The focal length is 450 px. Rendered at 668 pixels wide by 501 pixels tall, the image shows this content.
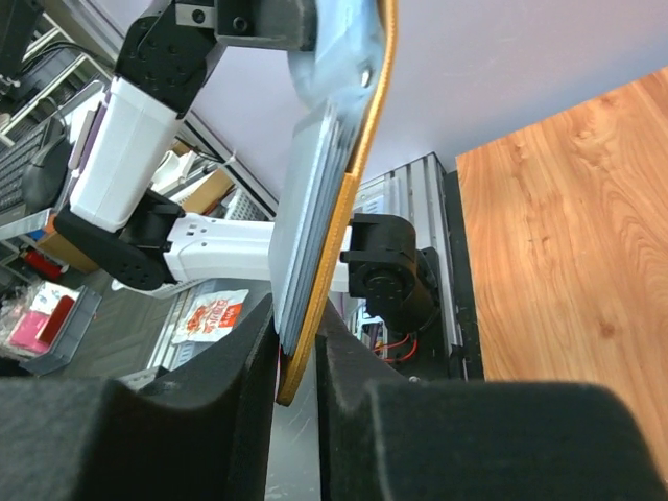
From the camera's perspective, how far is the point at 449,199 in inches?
25.96

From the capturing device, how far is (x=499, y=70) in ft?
2.043

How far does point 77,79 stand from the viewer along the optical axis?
3.981m

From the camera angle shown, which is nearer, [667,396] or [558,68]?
[667,396]

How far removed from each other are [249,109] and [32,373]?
3.338 meters

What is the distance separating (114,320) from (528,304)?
3.079m

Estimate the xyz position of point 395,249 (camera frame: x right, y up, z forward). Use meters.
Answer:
(0.059, 0.001, 0.437)

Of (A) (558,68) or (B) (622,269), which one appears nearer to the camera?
(B) (622,269)

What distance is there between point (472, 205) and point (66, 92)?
174.58 inches

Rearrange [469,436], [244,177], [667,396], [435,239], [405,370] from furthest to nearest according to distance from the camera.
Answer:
[244,177] > [435,239] > [405,370] > [667,396] > [469,436]

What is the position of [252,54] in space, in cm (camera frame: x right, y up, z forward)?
(-11.8, 28.1, 63.5)

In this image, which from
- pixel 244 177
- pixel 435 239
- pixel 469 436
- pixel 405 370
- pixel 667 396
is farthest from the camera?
pixel 244 177

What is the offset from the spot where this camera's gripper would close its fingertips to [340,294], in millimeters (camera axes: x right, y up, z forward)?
(21, -43, 476)

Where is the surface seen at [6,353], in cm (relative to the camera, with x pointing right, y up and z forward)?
(-221.6, -69.6, 292.3)

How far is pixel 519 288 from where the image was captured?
489mm

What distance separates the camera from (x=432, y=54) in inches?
24.34

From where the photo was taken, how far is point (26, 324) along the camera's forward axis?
2939 mm

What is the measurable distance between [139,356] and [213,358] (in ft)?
8.821

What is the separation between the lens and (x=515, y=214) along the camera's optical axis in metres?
0.557

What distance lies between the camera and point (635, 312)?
40.8 centimetres

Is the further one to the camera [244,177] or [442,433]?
[244,177]

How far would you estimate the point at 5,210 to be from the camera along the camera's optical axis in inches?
24.05

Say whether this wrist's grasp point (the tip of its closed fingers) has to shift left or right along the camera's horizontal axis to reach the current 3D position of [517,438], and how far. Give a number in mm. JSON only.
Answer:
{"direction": "right", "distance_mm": 25}

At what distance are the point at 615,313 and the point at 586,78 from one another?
0.363 m

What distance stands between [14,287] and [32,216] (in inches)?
157.10

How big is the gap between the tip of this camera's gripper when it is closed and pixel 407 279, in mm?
305

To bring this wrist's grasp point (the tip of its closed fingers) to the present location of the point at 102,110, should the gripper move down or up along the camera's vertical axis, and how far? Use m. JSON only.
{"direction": "up", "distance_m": 0.132}
